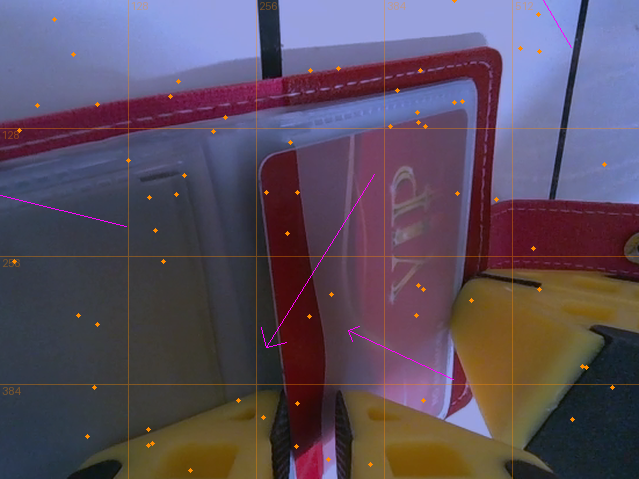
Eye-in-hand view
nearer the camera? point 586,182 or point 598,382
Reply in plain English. I'd say point 598,382.
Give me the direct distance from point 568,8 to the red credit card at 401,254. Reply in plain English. About 3 inches apart.
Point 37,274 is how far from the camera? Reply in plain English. Depth: 2 inches.
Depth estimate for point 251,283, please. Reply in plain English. I'd estimate 3 inches.
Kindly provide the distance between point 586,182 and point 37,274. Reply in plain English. ~6 inches
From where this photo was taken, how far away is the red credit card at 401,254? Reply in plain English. 4 inches from the camera.
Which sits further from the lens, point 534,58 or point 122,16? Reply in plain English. Looks like point 534,58.
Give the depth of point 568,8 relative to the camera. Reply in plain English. Roughly 5 inches.
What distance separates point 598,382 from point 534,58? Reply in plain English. They're about 3 inches apart.
